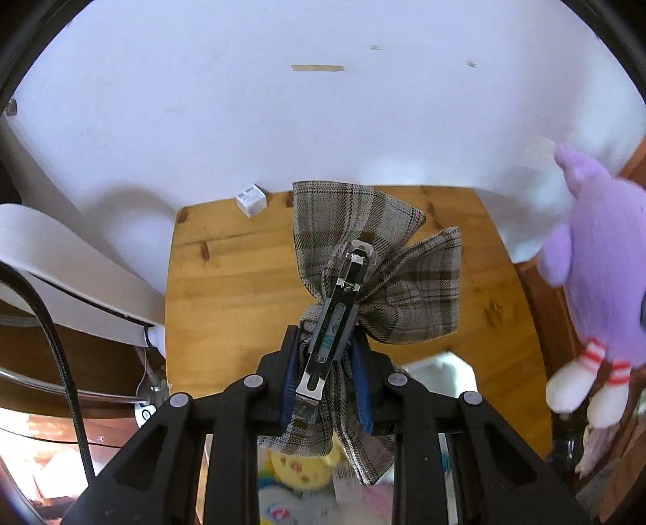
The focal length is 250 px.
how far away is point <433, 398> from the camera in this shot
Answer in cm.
~6.8 cm
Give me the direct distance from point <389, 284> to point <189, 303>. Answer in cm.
~33.7 cm
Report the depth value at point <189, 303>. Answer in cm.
~35.0 cm
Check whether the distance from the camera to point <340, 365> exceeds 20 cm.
nope
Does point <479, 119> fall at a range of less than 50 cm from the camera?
yep
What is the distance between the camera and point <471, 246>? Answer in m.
~0.390 m
